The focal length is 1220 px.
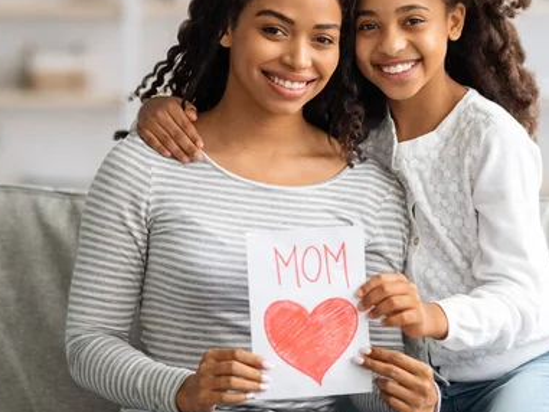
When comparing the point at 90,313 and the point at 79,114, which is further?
the point at 79,114

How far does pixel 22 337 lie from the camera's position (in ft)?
6.74

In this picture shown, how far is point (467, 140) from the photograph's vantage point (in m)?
1.87

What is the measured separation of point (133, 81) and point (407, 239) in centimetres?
424

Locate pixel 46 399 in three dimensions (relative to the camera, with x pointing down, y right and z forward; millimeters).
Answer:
(321, -376, 2042)

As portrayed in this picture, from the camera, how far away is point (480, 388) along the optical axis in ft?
6.17

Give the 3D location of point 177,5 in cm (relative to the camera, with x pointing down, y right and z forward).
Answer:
(-96, -46, 581)

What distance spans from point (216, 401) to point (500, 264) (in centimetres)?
49

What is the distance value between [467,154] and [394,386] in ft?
1.33

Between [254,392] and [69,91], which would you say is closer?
[254,392]

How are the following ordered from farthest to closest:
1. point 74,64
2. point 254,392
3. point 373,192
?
point 74,64 → point 373,192 → point 254,392

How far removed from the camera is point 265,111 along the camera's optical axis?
72.8 inches

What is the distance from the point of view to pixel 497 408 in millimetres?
1763

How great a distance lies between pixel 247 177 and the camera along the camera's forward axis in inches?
71.6

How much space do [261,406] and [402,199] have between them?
15.8 inches

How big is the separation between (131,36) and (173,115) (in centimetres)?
414

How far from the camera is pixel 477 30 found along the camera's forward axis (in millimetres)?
1986

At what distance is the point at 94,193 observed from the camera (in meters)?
1.77

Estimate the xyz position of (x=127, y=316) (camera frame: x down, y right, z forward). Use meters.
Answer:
(0.16, -0.21, 1.76)

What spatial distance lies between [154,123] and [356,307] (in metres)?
0.43

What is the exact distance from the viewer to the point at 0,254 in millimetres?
2089

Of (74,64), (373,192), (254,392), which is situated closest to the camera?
(254,392)

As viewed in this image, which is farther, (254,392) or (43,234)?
(43,234)
